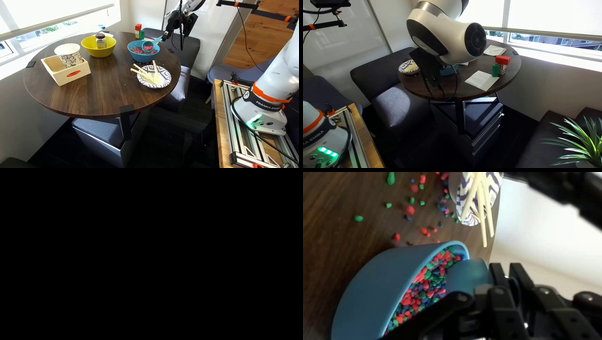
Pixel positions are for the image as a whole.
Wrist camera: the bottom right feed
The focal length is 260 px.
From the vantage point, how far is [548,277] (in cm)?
188.1

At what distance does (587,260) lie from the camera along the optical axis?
176.4 cm

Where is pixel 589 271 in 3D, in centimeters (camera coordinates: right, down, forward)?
(95.0, 10.8, 179.4)

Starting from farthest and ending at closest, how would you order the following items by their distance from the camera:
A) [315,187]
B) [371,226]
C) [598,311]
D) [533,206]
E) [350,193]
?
[533,206] > [371,226] > [350,193] > [315,187] > [598,311]

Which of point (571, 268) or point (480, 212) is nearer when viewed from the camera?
point (480, 212)

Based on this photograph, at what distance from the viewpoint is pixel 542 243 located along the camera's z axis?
1.86 m

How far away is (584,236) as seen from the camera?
5.594 ft

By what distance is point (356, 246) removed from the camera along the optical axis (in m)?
0.22

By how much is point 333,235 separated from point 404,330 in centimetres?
12.3

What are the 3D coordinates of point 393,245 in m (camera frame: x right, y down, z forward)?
(-0.060, -0.011, 0.266)

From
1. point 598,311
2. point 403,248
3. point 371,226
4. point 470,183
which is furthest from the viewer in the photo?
point 470,183

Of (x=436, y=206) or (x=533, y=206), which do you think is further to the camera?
(x=533, y=206)

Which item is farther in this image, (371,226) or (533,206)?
(533,206)

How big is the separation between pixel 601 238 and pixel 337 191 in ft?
5.94

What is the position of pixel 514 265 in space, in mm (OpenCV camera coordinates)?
(39, 6, 162)

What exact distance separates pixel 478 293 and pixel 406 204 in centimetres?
15.6

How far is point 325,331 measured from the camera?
21.9 centimetres

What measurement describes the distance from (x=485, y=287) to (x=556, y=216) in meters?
1.76

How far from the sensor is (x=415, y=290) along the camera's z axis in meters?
0.27

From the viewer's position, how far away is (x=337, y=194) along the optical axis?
0.18 meters

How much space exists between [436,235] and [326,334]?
0.588ft

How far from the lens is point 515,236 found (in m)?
1.93

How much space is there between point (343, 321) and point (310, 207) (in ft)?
0.30
